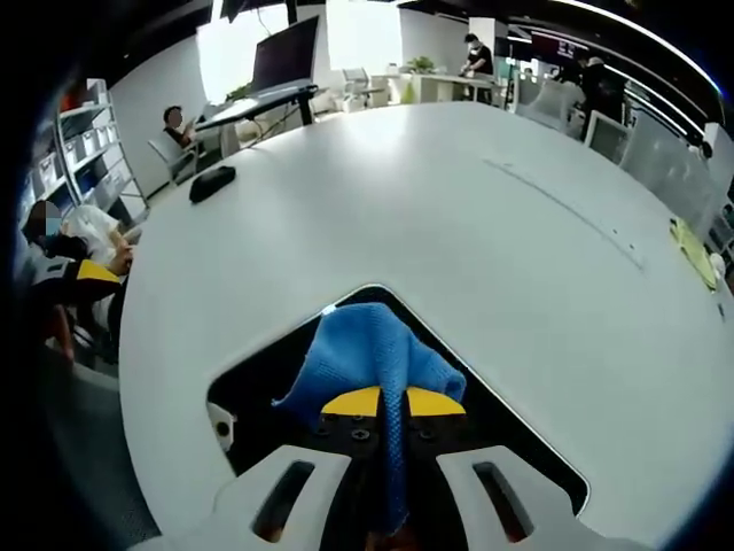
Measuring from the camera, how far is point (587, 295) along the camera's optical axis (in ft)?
0.536

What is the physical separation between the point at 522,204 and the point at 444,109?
1.882 ft

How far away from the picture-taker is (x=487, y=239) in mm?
211

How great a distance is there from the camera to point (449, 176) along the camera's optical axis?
0.952ft

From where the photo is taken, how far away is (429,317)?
0.536 feet

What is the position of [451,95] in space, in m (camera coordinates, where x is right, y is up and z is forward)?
(1.181, 3.194, 3.159)

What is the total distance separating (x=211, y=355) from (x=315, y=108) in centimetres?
490.4

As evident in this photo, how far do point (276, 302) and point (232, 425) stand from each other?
100 mm

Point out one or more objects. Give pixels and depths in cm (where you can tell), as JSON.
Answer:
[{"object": "mirror", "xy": [258, 385]}, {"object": "blue cloth", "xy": [367, 355], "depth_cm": 12.2}]

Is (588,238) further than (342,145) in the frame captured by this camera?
No

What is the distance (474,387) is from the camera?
125 mm

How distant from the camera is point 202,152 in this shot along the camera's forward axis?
1.764 meters

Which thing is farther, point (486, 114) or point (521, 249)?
point (486, 114)

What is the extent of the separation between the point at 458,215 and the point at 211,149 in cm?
269.0

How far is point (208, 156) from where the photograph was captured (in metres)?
1.665

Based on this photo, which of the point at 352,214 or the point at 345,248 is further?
the point at 352,214

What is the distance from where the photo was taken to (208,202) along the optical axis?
307mm

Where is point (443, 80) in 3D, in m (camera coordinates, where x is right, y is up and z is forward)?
(0.989, 3.275, 2.869)
